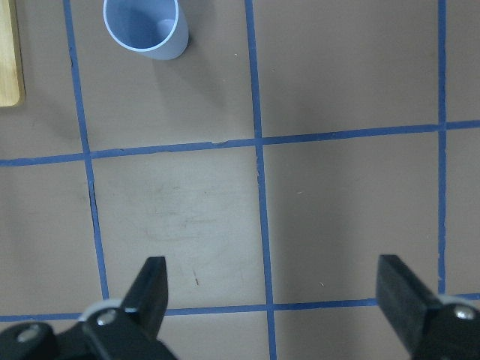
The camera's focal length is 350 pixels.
gripper-frame offset to the cup = 142 mm left, 169 mm up and 333 mm forward
